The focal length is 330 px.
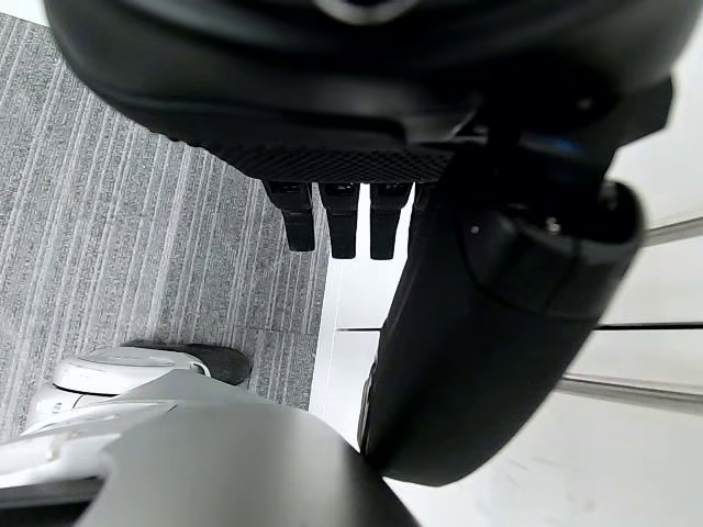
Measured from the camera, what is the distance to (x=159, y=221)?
0.54 meters

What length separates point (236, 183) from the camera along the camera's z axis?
0.59m

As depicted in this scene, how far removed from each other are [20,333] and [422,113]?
2.110 ft

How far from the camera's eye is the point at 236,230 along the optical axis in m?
0.58

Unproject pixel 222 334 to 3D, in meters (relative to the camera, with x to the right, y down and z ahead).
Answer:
(-0.243, 0.092, 0.551)

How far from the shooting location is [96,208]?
1.651 ft

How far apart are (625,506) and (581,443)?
2.9 centimetres

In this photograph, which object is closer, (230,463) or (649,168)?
(230,463)

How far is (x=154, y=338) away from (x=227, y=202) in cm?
25.3

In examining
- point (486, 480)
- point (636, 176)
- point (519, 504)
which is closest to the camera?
point (636, 176)

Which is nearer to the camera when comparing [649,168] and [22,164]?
[649,168]

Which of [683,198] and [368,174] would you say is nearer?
[368,174]

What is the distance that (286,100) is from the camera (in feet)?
0.16

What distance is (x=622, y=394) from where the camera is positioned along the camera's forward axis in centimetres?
14.7

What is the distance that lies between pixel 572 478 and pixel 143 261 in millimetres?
594

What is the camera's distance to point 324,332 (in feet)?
1.93

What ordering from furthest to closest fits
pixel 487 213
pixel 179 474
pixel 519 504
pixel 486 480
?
pixel 486 480
pixel 519 504
pixel 179 474
pixel 487 213

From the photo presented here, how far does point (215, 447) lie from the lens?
7.2cm

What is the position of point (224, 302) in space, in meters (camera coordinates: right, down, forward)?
(-0.243, 0.039, 0.558)

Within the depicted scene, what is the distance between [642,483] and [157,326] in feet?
1.92

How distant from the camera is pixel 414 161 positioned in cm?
7.3

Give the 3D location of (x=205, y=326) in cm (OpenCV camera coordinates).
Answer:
(-26.7, 7.8, 54.3)

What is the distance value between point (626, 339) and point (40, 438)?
231mm
